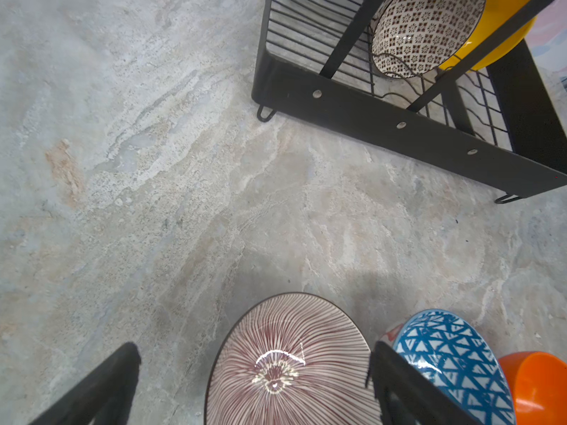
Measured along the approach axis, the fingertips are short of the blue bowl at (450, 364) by 73 mm.
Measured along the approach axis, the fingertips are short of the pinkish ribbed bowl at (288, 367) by 57 mm.
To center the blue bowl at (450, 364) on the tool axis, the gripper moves 178 mm right and 119 mm down.
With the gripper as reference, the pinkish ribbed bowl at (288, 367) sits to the right.
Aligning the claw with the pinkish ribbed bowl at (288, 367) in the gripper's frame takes 28 mm right and 96 mm down.
